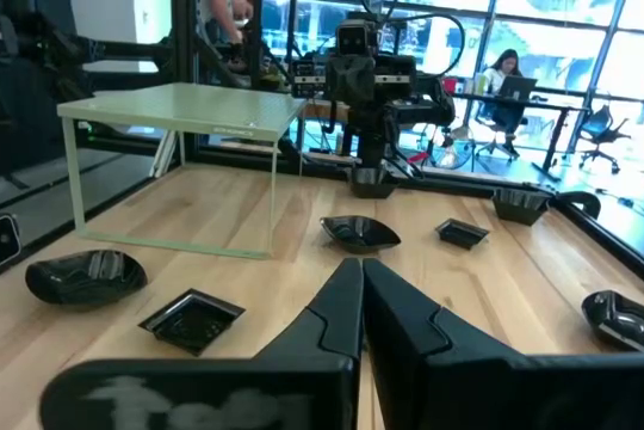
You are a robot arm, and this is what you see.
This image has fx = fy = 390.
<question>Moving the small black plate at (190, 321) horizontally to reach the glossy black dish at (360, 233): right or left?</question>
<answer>right</answer>
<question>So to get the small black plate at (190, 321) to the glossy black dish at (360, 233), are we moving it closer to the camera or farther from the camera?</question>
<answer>farther</answer>
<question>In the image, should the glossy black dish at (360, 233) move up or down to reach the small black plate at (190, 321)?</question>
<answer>down</answer>
